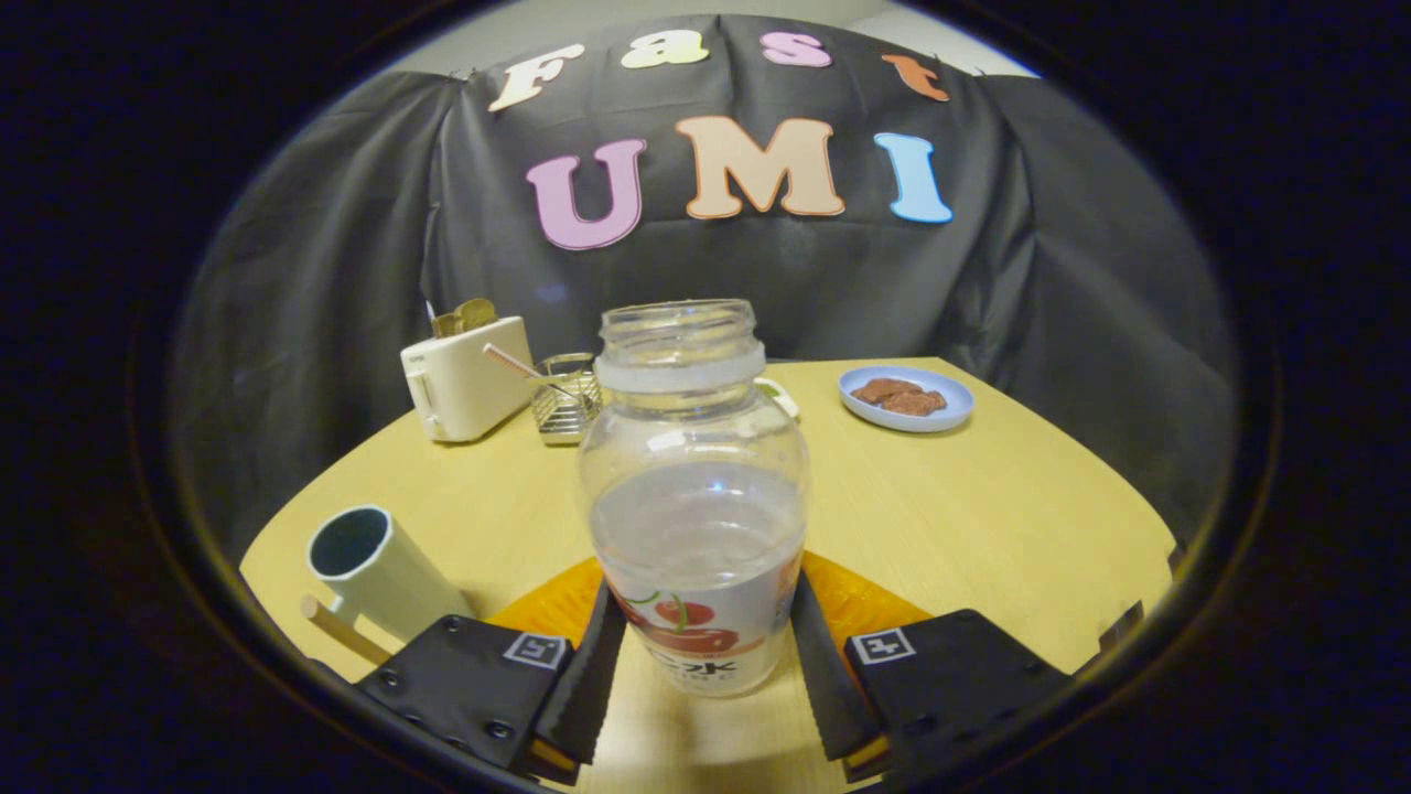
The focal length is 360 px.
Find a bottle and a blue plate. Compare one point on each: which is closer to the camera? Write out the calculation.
Bottle: at (692, 455), depth ≈ 8.5 cm
Blue plate: at (948, 417), depth ≈ 36.8 cm
Compare the depths: 8.5 < 36.8
Closer: bottle
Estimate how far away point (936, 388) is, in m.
0.474
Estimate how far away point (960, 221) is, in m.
0.581
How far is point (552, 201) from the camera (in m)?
0.657
